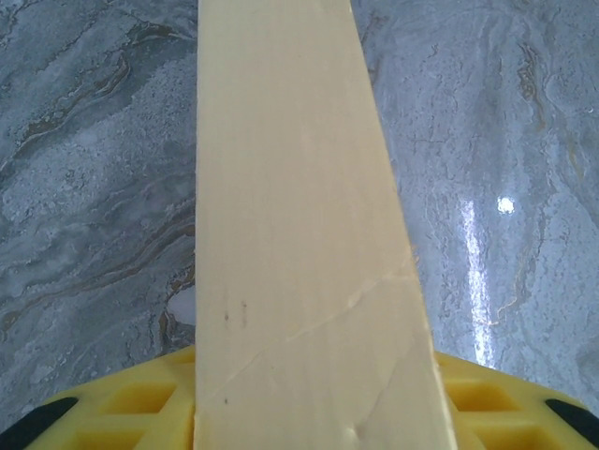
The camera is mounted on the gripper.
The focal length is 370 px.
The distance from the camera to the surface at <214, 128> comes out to 0.079 m.
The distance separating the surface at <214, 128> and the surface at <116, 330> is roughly 0.153 m.
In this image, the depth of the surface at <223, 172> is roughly 0.074 m.
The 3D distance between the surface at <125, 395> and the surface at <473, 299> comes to 0.179 m.
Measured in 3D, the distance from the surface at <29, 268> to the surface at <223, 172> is 0.186 m.
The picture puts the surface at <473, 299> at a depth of 0.197 m.
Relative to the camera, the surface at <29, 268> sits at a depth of 0.199 m.
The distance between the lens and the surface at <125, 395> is 0.069 m.
